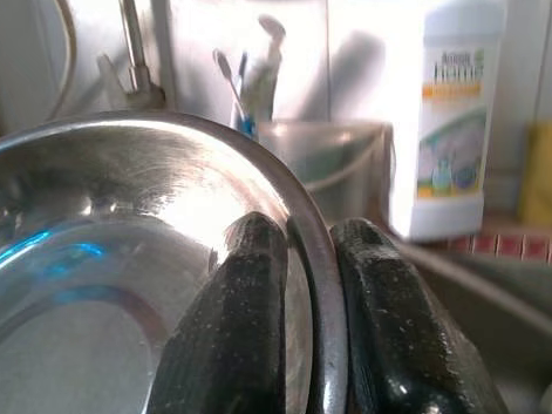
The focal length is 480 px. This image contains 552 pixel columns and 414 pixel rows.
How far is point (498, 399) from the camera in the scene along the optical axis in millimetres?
59

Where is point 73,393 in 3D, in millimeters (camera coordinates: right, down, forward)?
(-56, 52, 129)

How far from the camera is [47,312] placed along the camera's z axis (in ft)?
0.503

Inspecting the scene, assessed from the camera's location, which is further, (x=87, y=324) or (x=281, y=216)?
(x=87, y=324)

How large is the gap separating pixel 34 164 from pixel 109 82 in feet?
1.224

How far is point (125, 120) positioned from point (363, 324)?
4.33 inches

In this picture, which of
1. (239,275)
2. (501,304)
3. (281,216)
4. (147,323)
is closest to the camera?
(239,275)

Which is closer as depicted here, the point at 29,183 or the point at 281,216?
the point at 281,216

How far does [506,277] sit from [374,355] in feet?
1.229

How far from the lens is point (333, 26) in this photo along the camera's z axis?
0.465 metres

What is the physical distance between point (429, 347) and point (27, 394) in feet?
0.400

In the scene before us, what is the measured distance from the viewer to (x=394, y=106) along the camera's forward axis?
393mm

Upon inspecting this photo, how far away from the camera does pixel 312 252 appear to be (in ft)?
0.304

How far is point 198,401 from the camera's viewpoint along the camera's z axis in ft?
0.185

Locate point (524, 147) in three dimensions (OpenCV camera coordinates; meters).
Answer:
(0.222, -0.054, 0.426)

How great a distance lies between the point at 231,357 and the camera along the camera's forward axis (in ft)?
0.195

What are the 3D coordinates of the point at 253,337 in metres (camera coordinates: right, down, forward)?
(-0.003, 0.017, 0.062)

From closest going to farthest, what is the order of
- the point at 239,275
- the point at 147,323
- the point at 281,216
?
the point at 239,275 < the point at 281,216 < the point at 147,323

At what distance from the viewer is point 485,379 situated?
6.1 cm

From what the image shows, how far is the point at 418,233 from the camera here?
1.306 feet

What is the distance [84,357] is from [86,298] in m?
0.023

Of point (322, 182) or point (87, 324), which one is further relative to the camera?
point (322, 182)

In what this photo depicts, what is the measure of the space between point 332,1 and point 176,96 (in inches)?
8.33
